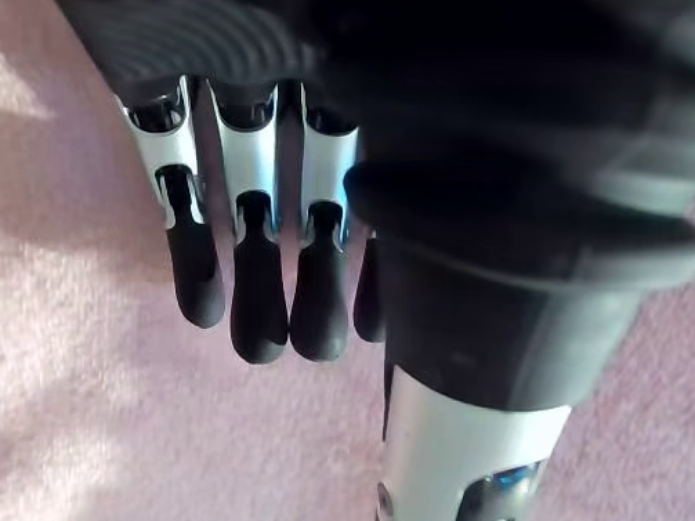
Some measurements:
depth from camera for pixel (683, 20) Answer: 0.042 m.
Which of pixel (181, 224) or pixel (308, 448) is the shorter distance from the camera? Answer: Pixel (181, 224).
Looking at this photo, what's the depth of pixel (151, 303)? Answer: 0.148 m.
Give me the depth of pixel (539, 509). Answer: 0.178 m.
